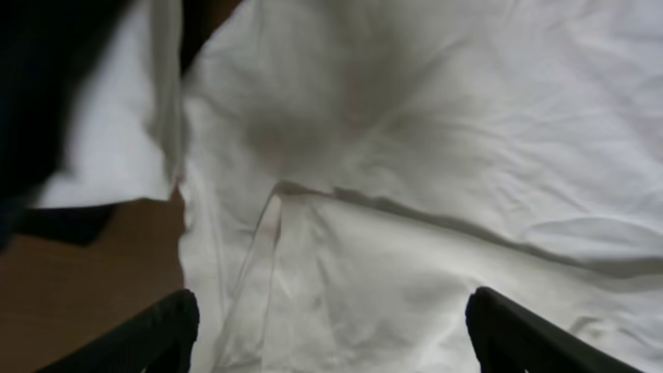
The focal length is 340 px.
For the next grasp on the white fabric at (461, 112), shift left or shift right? right
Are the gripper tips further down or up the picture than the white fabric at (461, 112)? down
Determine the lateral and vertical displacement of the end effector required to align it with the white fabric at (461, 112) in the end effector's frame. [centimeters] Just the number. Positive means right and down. 8.0, -2.2
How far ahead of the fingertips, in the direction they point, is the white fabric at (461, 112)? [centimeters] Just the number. 13.9
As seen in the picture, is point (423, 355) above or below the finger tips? below
